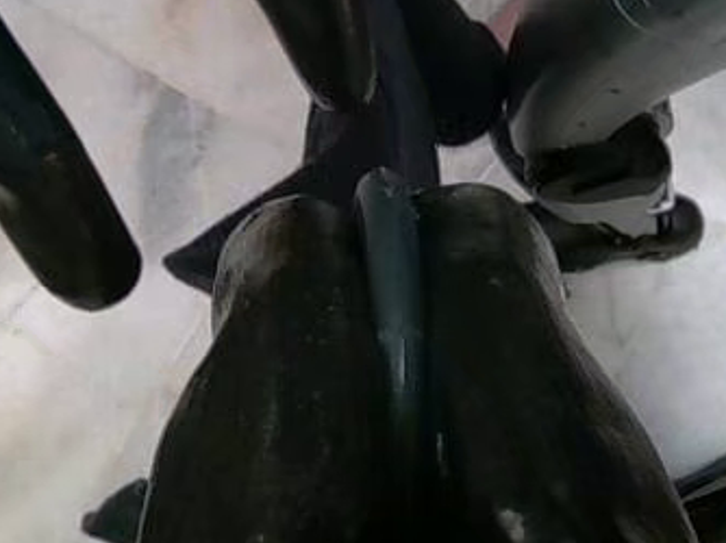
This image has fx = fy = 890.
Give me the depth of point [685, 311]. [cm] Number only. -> 84.3
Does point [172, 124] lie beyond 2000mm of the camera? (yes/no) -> no
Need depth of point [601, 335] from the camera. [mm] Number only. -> 851
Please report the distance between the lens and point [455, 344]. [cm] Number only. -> 6.8
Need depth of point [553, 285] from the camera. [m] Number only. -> 0.077
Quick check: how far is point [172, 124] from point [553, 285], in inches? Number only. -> 37.1
